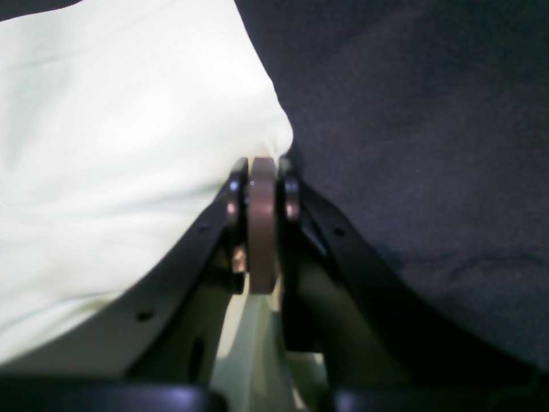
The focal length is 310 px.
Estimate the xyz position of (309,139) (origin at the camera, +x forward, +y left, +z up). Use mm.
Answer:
(149, -16, 31)

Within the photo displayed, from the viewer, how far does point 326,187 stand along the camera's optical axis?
147mm

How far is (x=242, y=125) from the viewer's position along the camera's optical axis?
143mm

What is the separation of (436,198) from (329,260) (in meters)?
0.09

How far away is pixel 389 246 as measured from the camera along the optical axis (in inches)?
5.61

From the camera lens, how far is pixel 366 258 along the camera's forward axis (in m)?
0.07

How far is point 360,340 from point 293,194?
47mm

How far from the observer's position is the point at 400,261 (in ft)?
0.47

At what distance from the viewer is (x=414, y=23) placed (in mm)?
144

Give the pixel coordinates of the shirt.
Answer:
(75, 142)

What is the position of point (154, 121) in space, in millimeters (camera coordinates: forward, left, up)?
(145, 56, 39)

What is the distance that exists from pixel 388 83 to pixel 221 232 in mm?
110

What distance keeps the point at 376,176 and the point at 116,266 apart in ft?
0.42

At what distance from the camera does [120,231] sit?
14.6 cm

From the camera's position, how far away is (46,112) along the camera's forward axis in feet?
0.49
